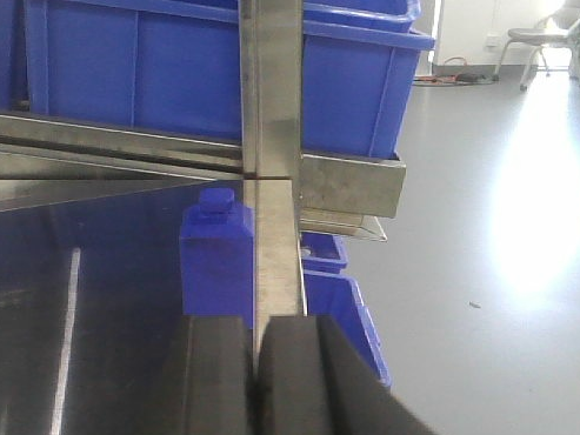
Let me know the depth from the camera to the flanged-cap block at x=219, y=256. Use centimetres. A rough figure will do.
36
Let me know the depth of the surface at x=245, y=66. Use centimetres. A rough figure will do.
60
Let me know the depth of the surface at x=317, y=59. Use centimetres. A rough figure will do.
65
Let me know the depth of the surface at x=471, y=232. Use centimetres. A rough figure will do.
246
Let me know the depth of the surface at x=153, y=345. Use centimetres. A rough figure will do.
36
